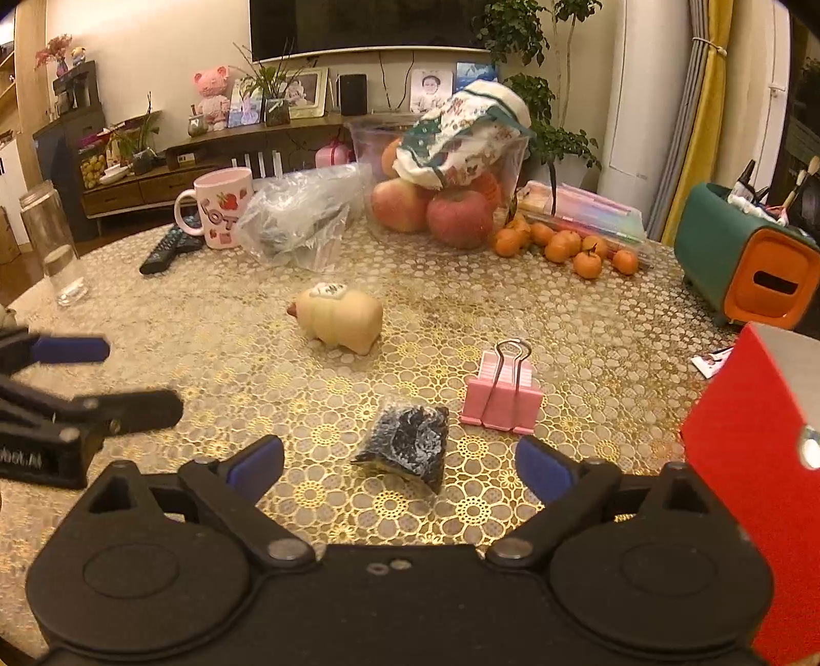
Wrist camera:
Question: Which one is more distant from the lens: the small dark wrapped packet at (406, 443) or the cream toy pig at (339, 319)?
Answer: the cream toy pig

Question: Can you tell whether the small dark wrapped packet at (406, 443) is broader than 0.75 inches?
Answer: yes

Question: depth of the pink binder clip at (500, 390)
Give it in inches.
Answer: ~9.2 inches

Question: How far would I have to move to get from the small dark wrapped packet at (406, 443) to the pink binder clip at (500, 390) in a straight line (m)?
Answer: ~0.069 metres

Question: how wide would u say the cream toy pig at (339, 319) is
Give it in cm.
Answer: ~4.9 centimetres

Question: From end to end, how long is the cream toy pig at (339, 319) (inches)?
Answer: ~3.0 inches

